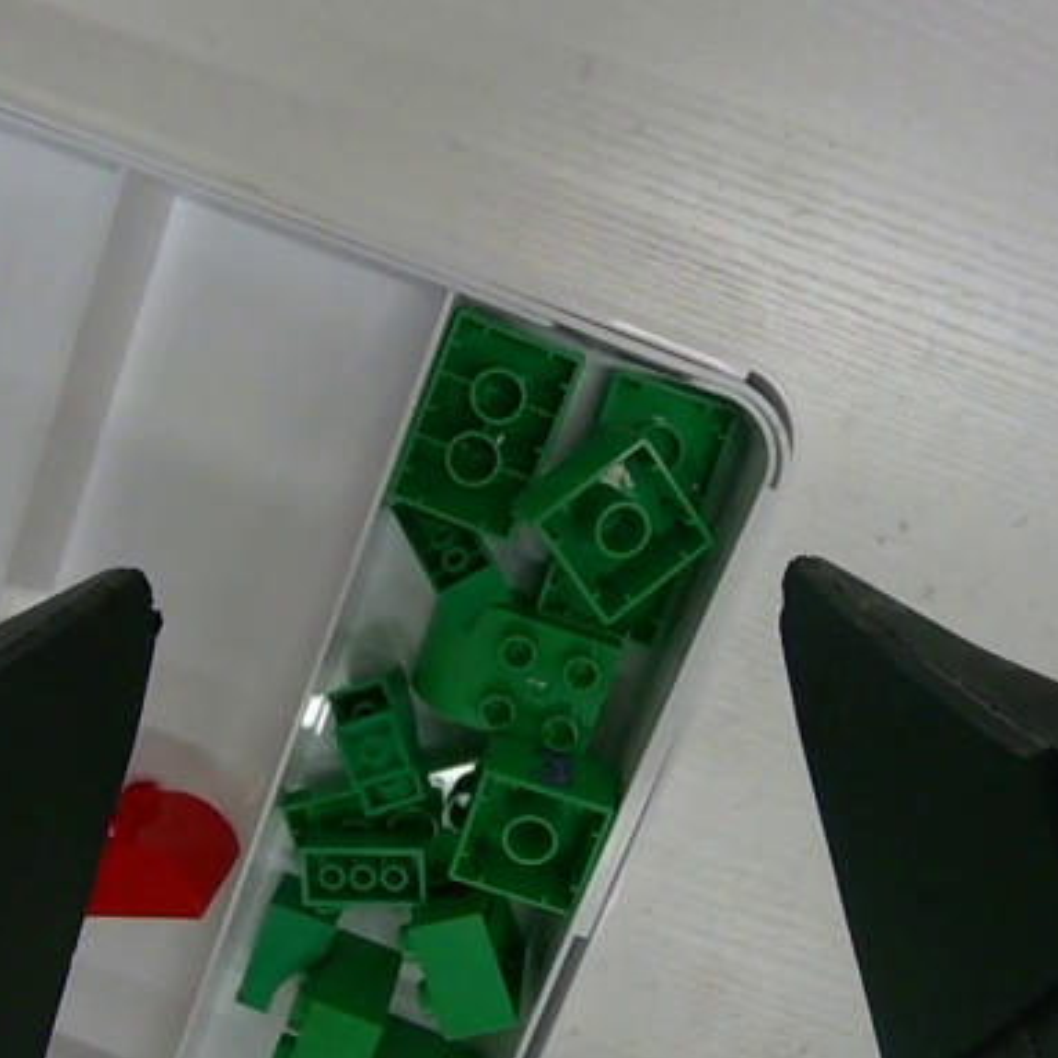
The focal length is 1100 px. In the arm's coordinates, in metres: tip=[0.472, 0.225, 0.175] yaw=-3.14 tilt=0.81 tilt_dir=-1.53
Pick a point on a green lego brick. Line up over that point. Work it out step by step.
Green lego brick: at (501, 385)
Where the gripper would land: (504, 497)
Offset right in the image ≈ 0.000 m
Offset up in the image ≈ 0.027 m
Image right, in the arm's axes = (cos(yaw), sin(yaw)) = (cos(-3.14), sin(-3.14)) = (-1.000, -0.002)
Image up, in the arm's axes = (-sin(yaw), cos(yaw)) = (0.002, -1.000)
Move = offset right × image right + offset up × image up = 0.000 × (-1.000, -0.002) + 0.027 × (0.002, -1.000) = (0.000, -0.027) m
Goal = tip + move = (0.472, 0.225) + (0.000, -0.027) = (0.472, 0.198) m
Length of the move = √(0.000² + (-0.027)²) = 0.027 m
Lined up to begin with (within 0.02 m)? 0.027 ≥ 0.02, so no
